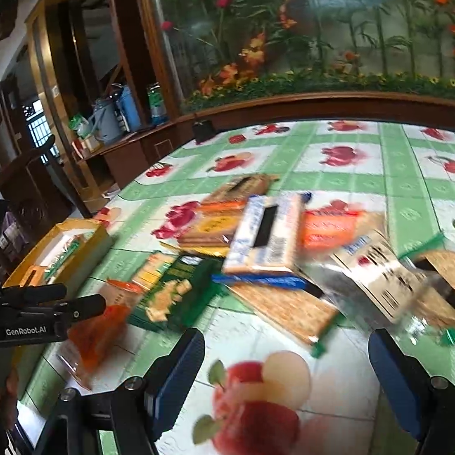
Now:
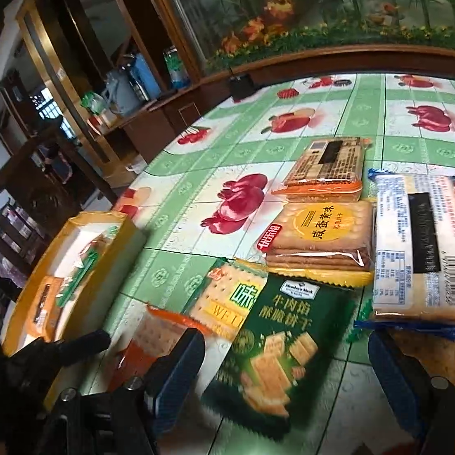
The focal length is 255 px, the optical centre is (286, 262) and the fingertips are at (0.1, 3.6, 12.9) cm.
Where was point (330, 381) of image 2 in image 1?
[204, 318]
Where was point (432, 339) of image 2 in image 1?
[264, 287]
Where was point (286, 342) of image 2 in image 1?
[176, 284]
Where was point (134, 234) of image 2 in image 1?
[105, 238]
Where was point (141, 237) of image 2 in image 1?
[110, 241]
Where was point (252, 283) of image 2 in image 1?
[170, 261]
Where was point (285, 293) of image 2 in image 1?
[183, 261]
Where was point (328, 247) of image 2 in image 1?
[212, 236]
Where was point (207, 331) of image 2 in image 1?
[139, 289]
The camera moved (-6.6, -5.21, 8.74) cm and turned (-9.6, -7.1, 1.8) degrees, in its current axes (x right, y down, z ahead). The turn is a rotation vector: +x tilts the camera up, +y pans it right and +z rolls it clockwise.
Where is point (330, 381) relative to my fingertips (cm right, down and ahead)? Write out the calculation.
Match in image 1: (204, 318)
Lens distortion: noticeable, but triangulation still works here
Without the rotation = (204, 318) rotated by (9.6, 7.1, -1.8) degrees = (240, 275)
Parallax in y = 275 - 381 = -106 px
Pixels from centre = 275 - 262 = 13 px
Depth = (focal length × move down - pixels from centre × move ahead) / parallax = (255 × (-5.21) - 13 × 8.74) / (-106) = (-1328.55 - 113.62) / (-106) = -1442.17 / (-106) = 13.6 cm
Right of the camera ≈ 2.6 cm
Down from the camera ≈ 6.9 cm
From the fingertips = (right, down, depth) - fingertips = (2.6, 6.9, 13.6) - (0.1, 3.6, 12.9) = (2.5, 3.3, 0.7) cm
Would closing now pinch that exact spot? no
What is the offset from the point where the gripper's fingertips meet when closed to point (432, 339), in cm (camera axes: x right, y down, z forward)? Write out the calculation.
Match in image 1: (264, 287)
Lens distortion: too large to triangulate
Depth by eye ≈ 10.9 cm
Right of the camera ≈ 7.3 cm
Down from the camera ≈ 3.8 cm
From the fingertips = (right, down, depth) - fingertips = (7.3, 3.8, 10.9) - (0.1, 3.6, 12.9) = (7.2, 0.2, -2.0) cm
Would closing now pinch that exact spot? no
